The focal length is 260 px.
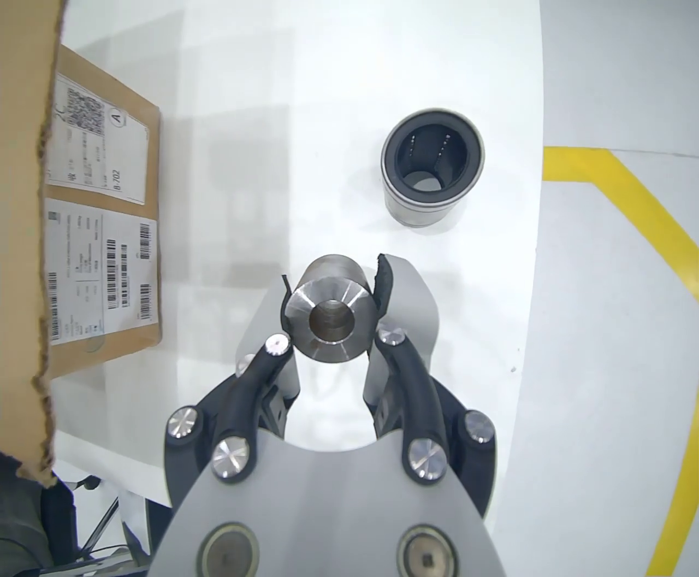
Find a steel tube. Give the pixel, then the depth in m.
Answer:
[333,320], 0.103 m

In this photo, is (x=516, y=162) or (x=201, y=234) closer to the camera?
(x=516, y=162)

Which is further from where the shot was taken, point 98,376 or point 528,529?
point 528,529

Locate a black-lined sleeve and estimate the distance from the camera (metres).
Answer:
(430, 171), 0.189 metres

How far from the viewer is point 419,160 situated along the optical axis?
0.171 meters

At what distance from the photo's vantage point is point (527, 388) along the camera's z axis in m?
0.710

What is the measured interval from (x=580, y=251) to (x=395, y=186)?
83.0 cm

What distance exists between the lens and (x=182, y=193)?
0.806 ft

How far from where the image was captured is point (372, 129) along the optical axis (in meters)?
0.202

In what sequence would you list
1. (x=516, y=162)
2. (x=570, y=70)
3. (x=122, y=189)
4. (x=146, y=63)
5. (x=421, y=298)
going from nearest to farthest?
1. (x=421, y=298)
2. (x=516, y=162)
3. (x=122, y=189)
4. (x=146, y=63)
5. (x=570, y=70)

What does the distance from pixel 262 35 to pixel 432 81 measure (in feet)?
0.517

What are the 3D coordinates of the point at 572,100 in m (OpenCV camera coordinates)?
(0.662, -0.505, 0.660)

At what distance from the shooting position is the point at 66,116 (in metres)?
0.164

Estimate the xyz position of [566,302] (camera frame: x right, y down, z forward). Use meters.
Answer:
(0.630, 0.067, 0.680)

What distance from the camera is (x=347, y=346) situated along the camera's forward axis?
0.104m

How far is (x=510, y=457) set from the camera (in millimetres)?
725

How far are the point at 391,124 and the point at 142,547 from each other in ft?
3.361

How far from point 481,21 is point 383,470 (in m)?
0.284

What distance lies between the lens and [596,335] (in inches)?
26.06
